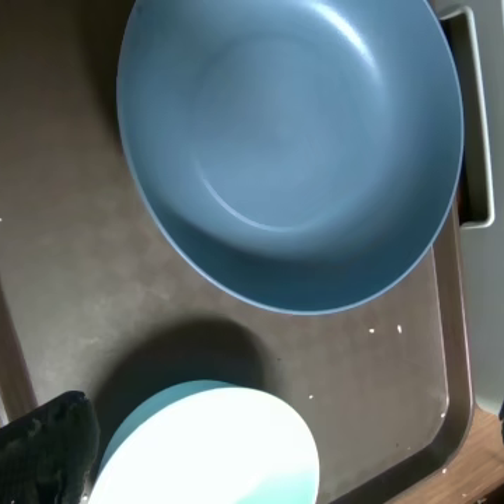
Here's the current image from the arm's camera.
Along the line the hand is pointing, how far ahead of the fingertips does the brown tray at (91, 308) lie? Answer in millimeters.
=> Depth-wise, along the approach, the brown tray at (91, 308) lies in front of the fingers by 125 mm.
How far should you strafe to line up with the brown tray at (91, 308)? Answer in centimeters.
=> Lining my fingers up with the brown tray at (91, 308) takes a sideways move of 10.4 cm left.
